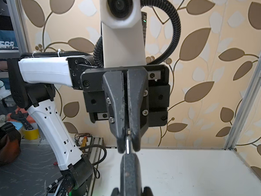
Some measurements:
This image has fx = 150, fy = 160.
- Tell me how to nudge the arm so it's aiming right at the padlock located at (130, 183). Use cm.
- left 0.0 centimetres / up 2.0 centimetres
